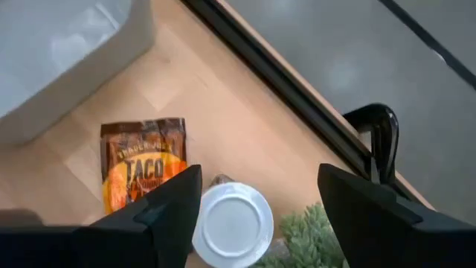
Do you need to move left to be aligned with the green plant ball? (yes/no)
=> no
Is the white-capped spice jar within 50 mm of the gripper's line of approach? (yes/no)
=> yes
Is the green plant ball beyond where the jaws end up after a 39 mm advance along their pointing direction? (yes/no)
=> no
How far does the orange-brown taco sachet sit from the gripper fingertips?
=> 151 mm
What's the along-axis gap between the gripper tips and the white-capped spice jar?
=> 10 mm
